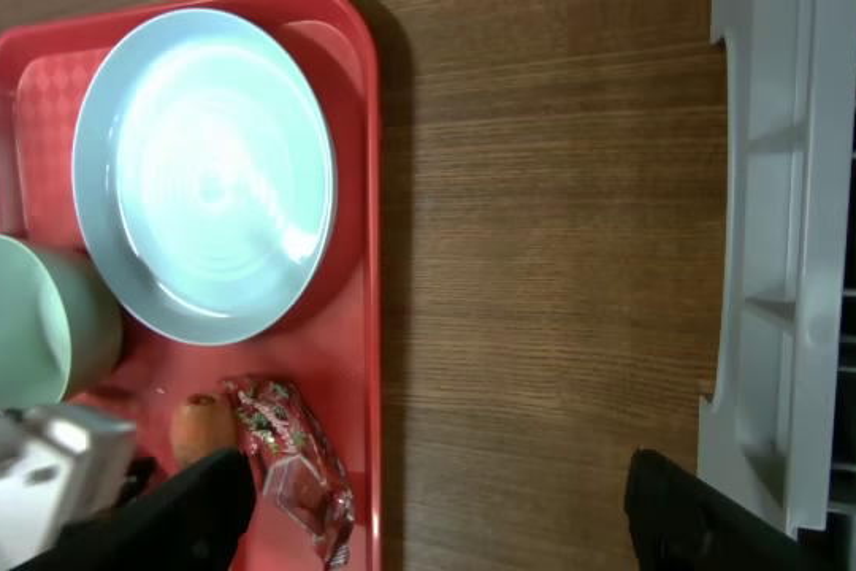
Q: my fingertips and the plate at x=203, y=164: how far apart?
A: 11 in
